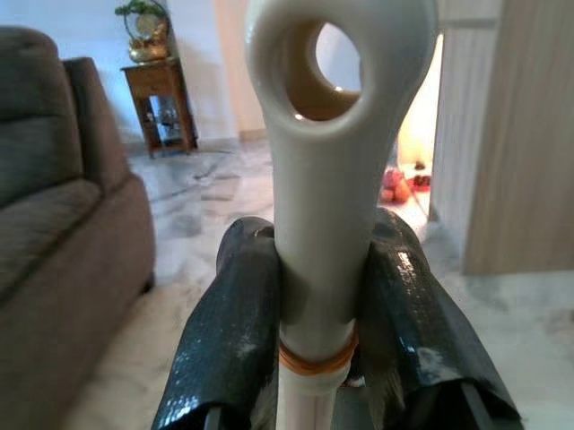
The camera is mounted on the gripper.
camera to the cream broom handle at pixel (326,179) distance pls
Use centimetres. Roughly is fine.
Approx. 6 centimetres.
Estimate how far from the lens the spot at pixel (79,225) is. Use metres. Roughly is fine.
Approx. 0.94 metres.
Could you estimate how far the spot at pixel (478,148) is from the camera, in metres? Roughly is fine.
Approx. 1.08 metres.
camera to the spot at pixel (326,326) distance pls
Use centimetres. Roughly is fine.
Approx. 9 centimetres.
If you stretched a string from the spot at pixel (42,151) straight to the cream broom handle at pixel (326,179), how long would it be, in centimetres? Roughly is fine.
Approx. 109 centimetres.
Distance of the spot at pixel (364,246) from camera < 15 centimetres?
Yes.
